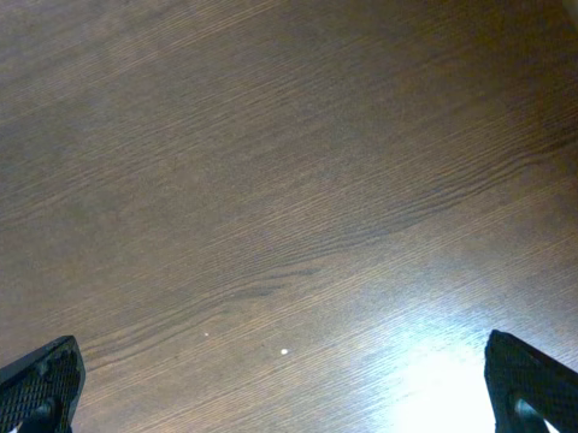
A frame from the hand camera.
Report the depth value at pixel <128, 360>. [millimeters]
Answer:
381 millimeters
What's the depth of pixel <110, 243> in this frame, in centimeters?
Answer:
39 centimeters
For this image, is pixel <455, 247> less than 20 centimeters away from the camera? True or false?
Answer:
false
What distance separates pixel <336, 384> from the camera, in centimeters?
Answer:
39 centimeters
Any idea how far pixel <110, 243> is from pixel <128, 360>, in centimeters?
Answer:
12 centimeters
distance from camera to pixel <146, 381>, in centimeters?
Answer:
38 centimeters
